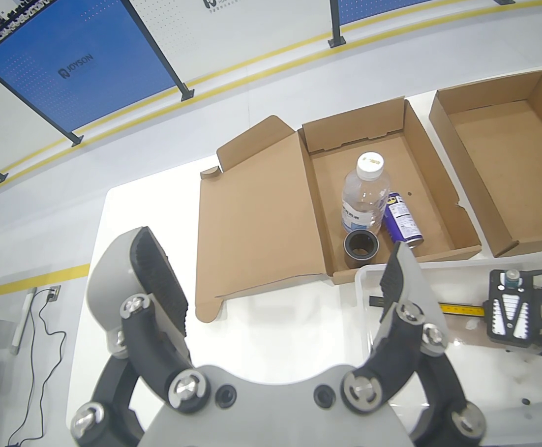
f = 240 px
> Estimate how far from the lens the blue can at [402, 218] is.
~14.6in.
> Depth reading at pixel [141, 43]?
~77.8in.
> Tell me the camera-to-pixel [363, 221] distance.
~13.5in.
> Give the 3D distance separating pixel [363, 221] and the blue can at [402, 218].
~3.1in.
